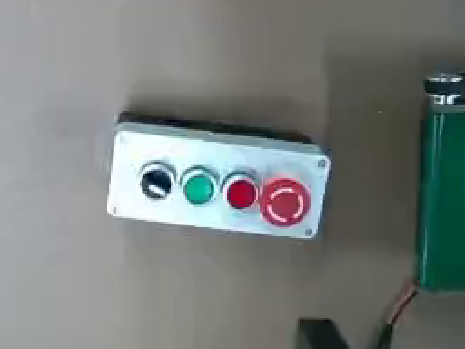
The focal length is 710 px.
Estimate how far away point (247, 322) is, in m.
0.657
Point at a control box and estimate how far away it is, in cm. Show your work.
Position in the image: (215, 177)
Endpoints: (113, 165), (324, 190)
Size in pixels = √((324 - 113)² + (190 - 165)²) = 212 px
True size ≈ 16.8 cm
Distance from the camera = focal length · true size / size in pixels = 710 · 16.8 / 212 = 56.3 cm
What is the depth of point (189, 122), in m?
0.616
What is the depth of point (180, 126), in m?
0.604
